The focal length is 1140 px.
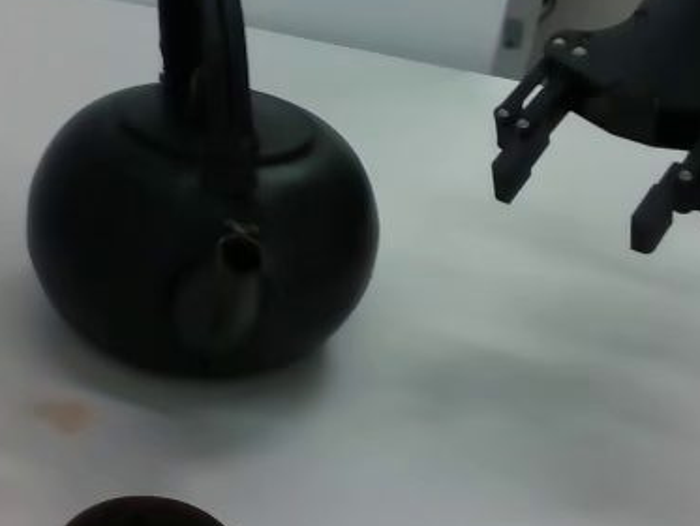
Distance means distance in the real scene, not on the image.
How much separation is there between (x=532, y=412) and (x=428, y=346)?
5.1 centimetres

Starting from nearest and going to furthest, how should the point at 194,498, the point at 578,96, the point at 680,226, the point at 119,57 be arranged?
1. the point at 194,498
2. the point at 578,96
3. the point at 680,226
4. the point at 119,57

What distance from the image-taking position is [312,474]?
385 mm

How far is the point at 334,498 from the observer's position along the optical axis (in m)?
0.376

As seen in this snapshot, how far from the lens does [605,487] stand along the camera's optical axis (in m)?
0.408

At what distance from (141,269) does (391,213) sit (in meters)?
0.222

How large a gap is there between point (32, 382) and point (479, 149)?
34.6 centimetres

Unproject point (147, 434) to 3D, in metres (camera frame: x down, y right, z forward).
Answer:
(0.058, -0.069, 0.387)

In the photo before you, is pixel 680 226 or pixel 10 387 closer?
pixel 10 387

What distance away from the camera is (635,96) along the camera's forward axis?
1.335ft

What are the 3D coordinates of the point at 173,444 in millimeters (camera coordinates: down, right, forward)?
(61, -60, 386)

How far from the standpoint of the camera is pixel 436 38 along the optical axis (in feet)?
2.666

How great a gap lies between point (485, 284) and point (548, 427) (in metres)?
0.106

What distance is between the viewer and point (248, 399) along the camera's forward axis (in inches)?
16.38

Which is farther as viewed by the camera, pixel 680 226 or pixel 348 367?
pixel 680 226

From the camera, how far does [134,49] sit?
0.729 metres

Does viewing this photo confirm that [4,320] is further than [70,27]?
No

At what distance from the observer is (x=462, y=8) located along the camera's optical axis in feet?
2.630

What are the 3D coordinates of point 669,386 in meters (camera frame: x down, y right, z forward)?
(0.049, 0.128, 0.474)

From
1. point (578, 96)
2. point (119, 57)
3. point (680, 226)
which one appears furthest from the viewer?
point (119, 57)

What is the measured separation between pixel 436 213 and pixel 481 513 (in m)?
0.229

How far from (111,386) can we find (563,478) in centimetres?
16.2

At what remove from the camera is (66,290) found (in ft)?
1.297
